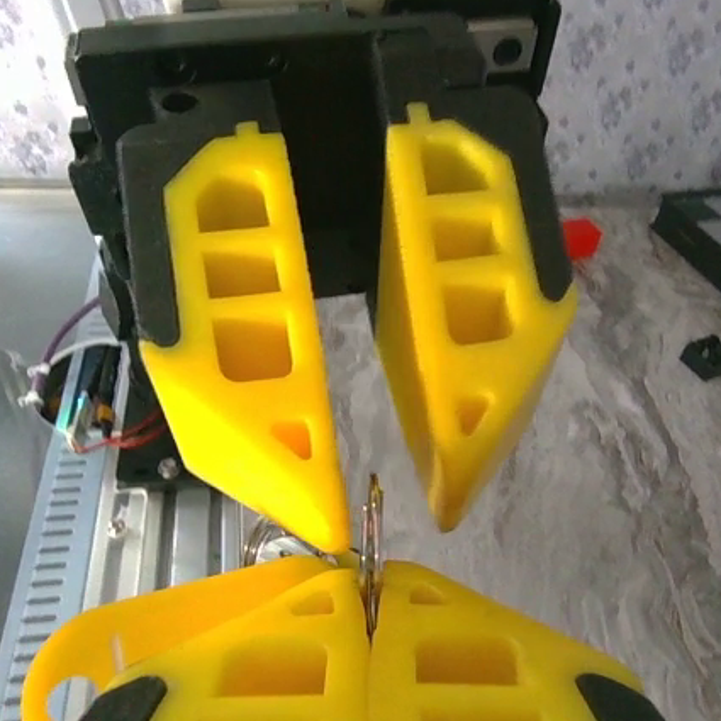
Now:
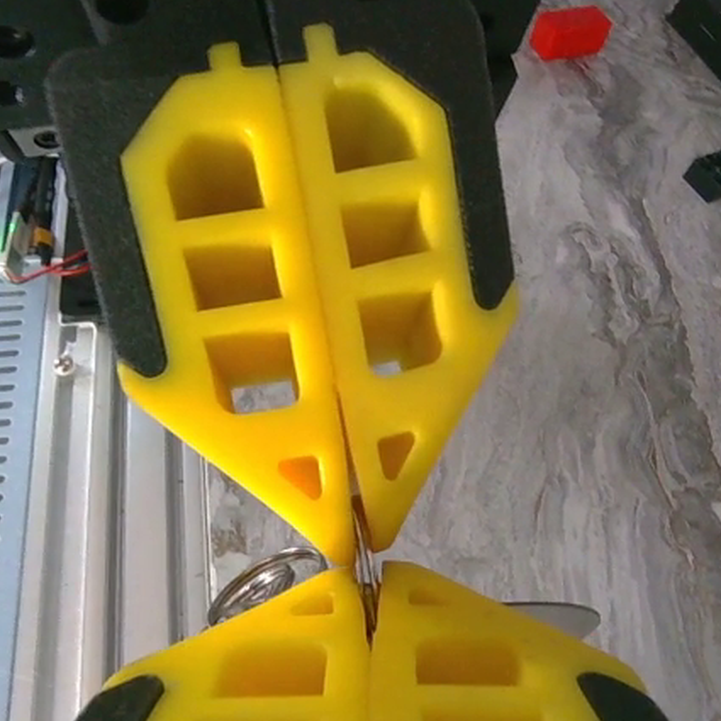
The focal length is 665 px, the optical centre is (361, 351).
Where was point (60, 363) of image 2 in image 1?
[113, 526]
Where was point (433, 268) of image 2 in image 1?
moved
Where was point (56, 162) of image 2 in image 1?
[120, 348]
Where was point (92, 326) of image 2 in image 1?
[143, 493]
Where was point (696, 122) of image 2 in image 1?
[686, 312]
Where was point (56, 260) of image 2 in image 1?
[116, 433]
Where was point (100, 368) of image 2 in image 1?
[149, 531]
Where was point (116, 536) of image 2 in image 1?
hidden
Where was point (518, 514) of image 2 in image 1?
hidden
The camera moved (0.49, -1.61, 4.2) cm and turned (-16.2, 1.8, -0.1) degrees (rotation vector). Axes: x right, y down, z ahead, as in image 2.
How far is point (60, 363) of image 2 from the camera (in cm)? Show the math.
Match in image 1: (113, 526)
Lens distortion: small
Corrected for the turn = (113, 526) rotated by (16.2, -1.8, 0.1) degrees = (97, 335)
Shift in x = 97 − 60 = 37 px
Pixels from centre = 97 − 361 = -264 px
Depth = (focal length × move right − pixels from centre × move ahead) ÷ shift = (665 × 0.49 − (-264) × 4.2) ÷ 37 = (325.85 − (-1108.8)) ÷ 37 = 1434.65 ÷ 37 = 38.8 cm
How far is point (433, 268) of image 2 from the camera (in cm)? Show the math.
Match in image 1: it moved, so can't triangulate
Estimated depth ≈ 8.3 cm
